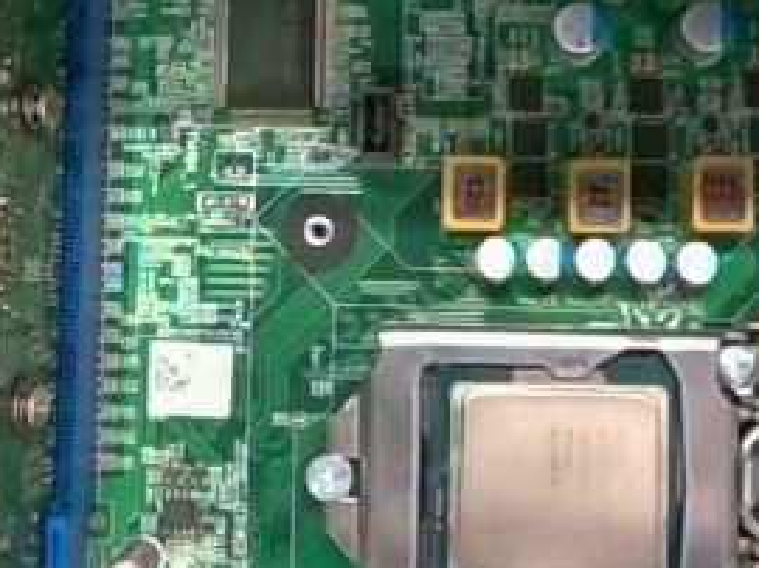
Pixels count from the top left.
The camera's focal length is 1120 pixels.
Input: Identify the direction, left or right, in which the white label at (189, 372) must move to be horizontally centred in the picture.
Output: right
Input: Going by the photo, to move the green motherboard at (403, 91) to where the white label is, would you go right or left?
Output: left
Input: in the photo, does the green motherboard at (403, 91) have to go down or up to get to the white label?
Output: down
